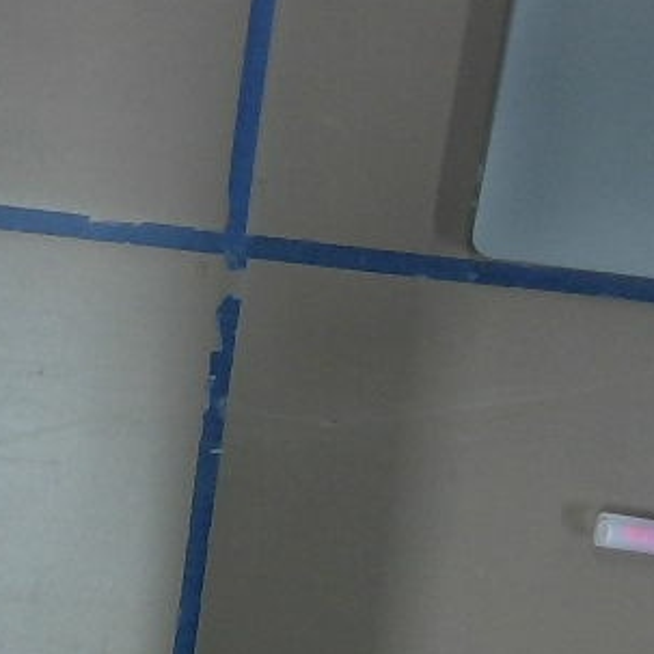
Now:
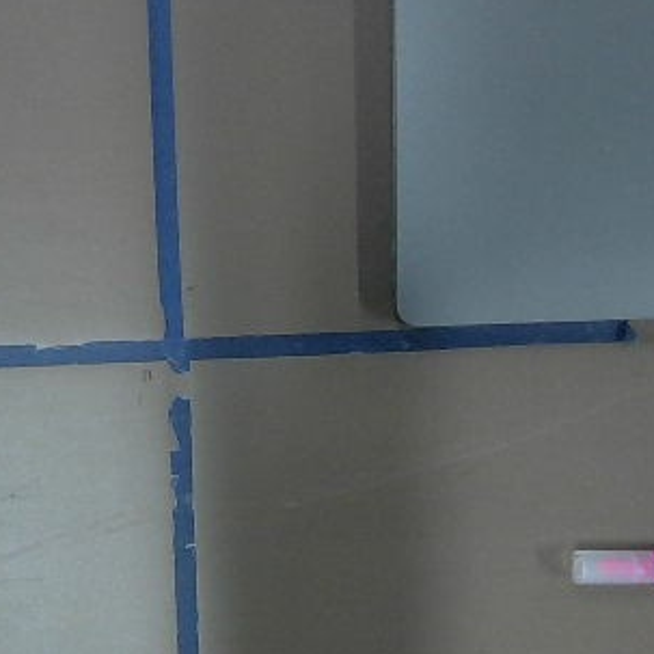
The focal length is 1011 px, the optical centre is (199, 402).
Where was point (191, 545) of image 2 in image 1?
[216, 450]
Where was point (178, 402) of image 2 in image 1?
[228, 300]
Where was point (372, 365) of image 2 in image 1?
[434, 292]
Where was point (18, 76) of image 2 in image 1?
out of view
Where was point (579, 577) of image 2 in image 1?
[601, 539]
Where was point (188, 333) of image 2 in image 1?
[251, 229]
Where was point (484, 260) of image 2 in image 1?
[569, 200]
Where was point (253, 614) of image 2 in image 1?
[269, 530]
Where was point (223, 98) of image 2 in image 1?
out of view
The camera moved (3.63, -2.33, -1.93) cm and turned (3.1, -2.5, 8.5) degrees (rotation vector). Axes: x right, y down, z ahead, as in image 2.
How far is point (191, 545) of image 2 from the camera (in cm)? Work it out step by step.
Match in image 1: (216, 450)
Lens distortion: small
Without the rotation = (216, 450) rotated by (-3.1, 2.5, -8.5) degrees = (271, 499)
Shift in x = 271 - 191 = 80 px
Pixels from centre = 271 - 199 = 72 px
Depth = (focal length · move right - pixels from centre · move ahead) / shift = (1011 · 3.63 - 72 · (-1.93)) / 80 = (3669.93 - (-138.96)) / 80 = 3808.89 / 80 = 47.6 cm
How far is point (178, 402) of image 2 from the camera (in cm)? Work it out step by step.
Match in image 1: (228, 300)
Lens distortion: small
Without the rotation = (228, 300) rotated by (-3.1, 2.5, -8.5) degrees = (261, 348)
Shift in x = 261 - 178 = 83 px
Pixels from centre = 261 - 199 = 62 px
Depth = (focal length · move right - pixels from centre · move ahead) / shift = (1011 · 3.63 - 62 · (-1.93)) / 83 = (3669.93 - (-119.66)) / 83 = 3789.59 / 83 = 45.7 cm
